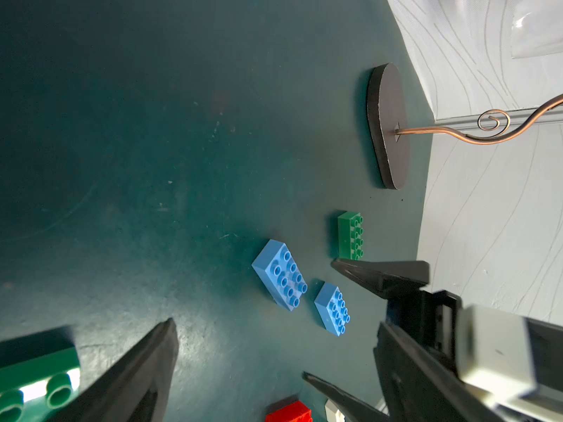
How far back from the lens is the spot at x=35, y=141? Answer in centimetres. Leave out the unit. 10.6
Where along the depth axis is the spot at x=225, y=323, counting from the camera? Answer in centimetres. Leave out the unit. 19.9
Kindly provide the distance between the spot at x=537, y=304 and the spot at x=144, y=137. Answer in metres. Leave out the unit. 0.856
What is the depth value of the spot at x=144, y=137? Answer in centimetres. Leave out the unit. 14.0
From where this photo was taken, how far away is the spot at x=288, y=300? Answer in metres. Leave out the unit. 0.228
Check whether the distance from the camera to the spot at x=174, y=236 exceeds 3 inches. Yes.
